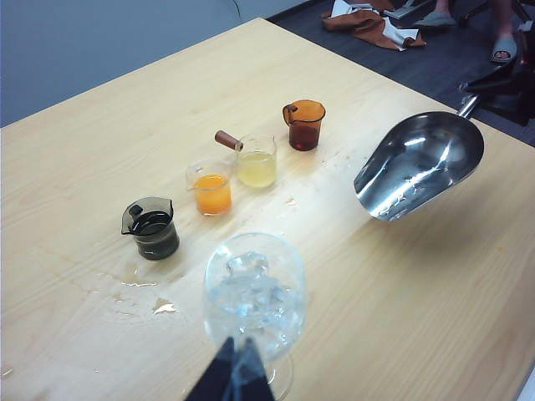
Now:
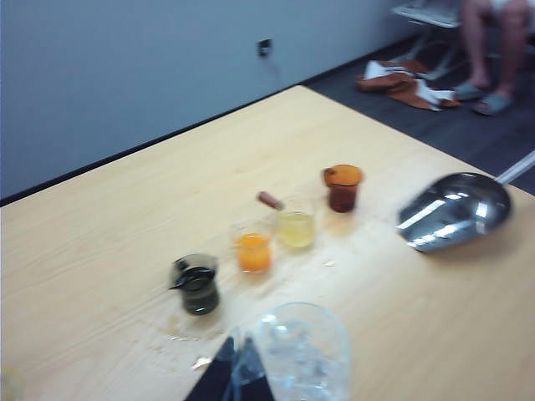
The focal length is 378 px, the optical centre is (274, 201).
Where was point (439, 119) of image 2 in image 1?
[405, 59]
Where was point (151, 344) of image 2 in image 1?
[108, 291]
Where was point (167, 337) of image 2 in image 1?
[125, 284]
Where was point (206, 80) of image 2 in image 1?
[159, 18]
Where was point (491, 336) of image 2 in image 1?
[448, 263]
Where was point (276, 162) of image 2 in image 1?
[235, 101]
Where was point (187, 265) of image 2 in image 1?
[141, 209]
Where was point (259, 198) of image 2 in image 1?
[217, 137]
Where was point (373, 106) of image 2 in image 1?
[339, 46]
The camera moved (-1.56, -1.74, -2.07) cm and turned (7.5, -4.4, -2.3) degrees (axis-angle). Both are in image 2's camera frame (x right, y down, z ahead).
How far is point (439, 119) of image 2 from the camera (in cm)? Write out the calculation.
Same point in image 1: (405, 59)
Lens distortion: small
Corrected for the turn = (405, 59) rotated by (-7.5, 4.4, 2.3) degrees = (437, 116)
Disparity in y = 116 - 119 = -3 px, too small to triangulate
Depth by eye ≈ 240.0 cm
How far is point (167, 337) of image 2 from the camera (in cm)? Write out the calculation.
Same point in image 1: (125, 284)
Lens distortion: small
Corrected for the turn = (125, 284) rotated by (-7.5, 4.4, 2.3) degrees = (149, 329)
Disparity in x = 149 - 167 = -18 px
Pixels from centre = 149 - 274 = -125 px
Depth = (focal length × move right - pixels from centre × move ahead) / disparity = (378 × (-1.56) - (-125) × (-2.07)) / (-18) = (-589.68 - 258.75) / (-18) = -848.43 / (-18) = 47.1 cm
